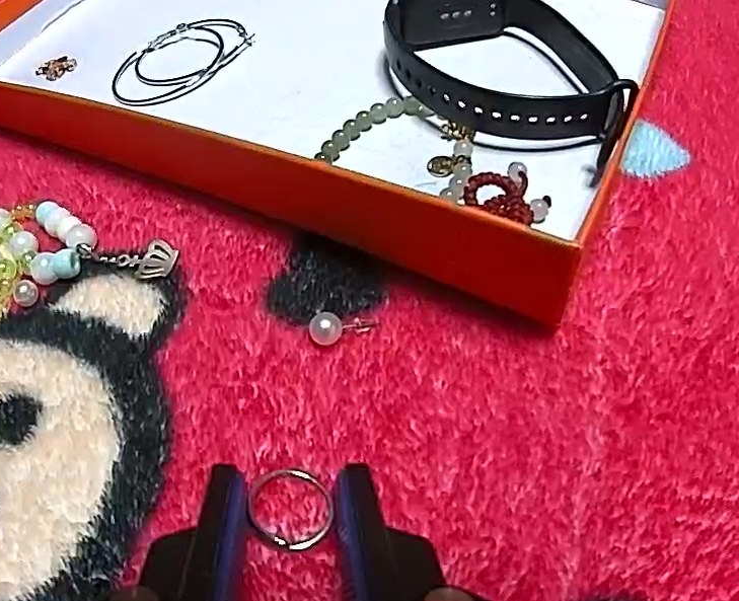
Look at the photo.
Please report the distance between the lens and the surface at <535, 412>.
13.7 cm
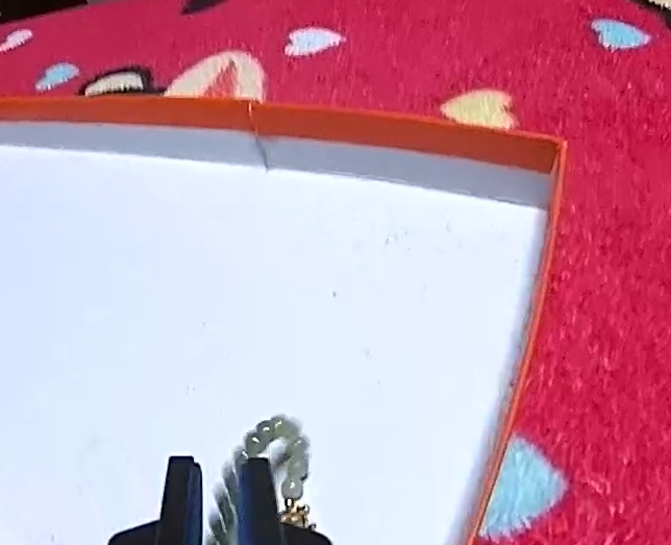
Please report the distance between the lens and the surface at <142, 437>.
17.9 cm
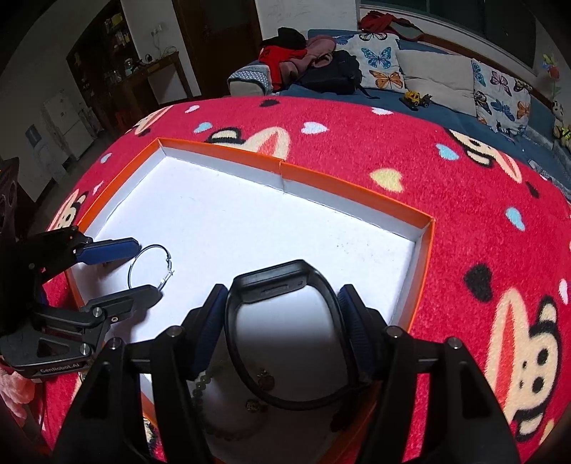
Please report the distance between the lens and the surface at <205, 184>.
19.8 cm
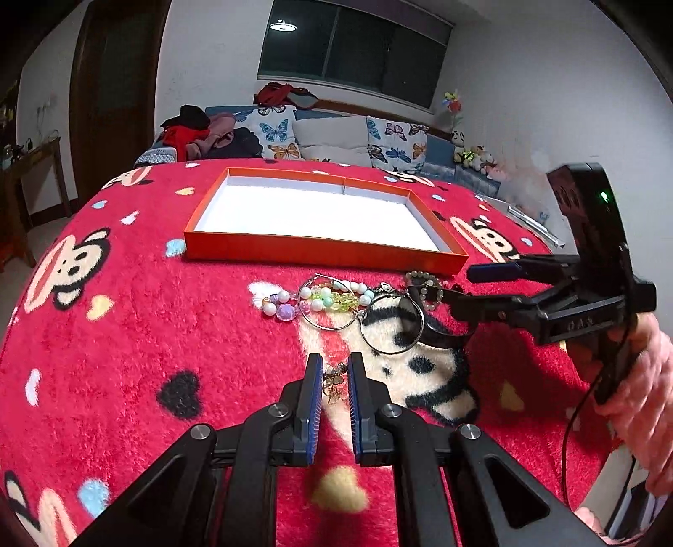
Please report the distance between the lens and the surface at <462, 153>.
201.7 cm
